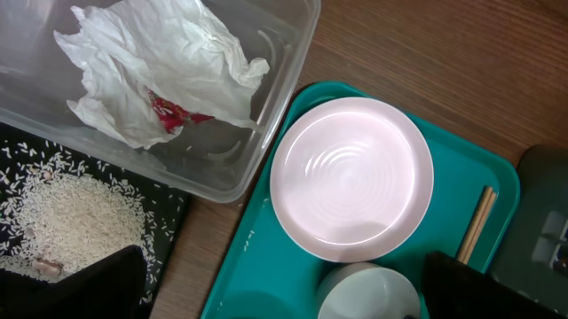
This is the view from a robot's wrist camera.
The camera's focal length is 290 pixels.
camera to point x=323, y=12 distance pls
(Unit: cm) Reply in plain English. The picture puts point x=323, y=12 at a depth of 32.2 centimeters.
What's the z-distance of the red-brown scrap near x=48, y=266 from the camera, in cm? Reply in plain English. In camera coordinates, the red-brown scrap near x=48, y=266 has a depth of 31.3 centimeters.
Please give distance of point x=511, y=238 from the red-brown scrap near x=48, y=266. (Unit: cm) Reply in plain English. Going straight from point x=511, y=238 to the red-brown scrap near x=48, y=266 covers 53.3 centimeters.
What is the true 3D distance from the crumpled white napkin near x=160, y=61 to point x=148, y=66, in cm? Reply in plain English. The distance of the crumpled white napkin near x=160, y=61 from point x=148, y=66 is about 2.5 centimeters.
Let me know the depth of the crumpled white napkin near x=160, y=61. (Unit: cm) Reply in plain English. In this image, the depth of the crumpled white napkin near x=160, y=61 is roughly 26.1 centimeters.
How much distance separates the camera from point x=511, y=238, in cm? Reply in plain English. In this image, the depth of point x=511, y=238 is roughly 34.3 centimeters.
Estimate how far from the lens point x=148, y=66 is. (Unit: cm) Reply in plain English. The picture puts point x=148, y=66 at a depth of 23.9 centimeters.
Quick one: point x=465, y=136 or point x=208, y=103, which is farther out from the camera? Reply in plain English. Depth comparison of point x=208, y=103 and point x=465, y=136: the farther is point x=465, y=136.
